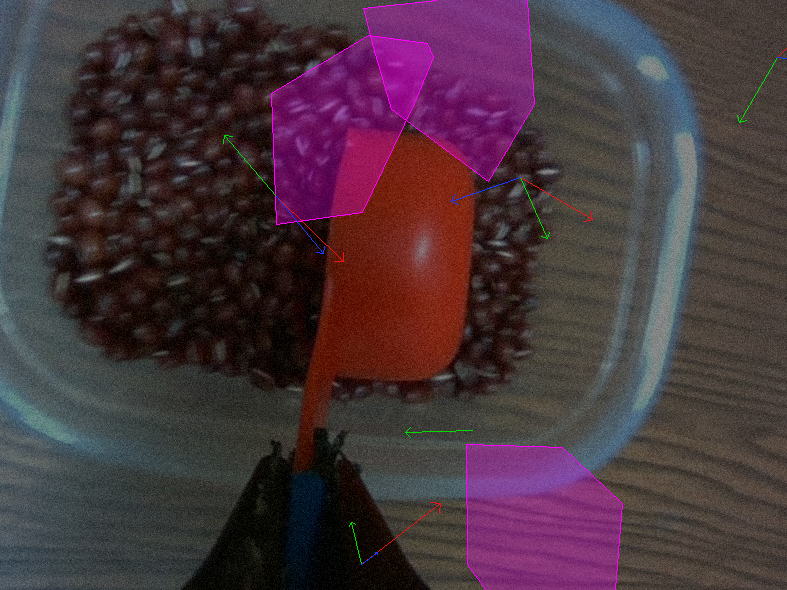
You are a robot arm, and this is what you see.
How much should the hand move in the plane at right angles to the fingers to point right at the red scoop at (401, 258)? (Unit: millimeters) right by 16, up by 31
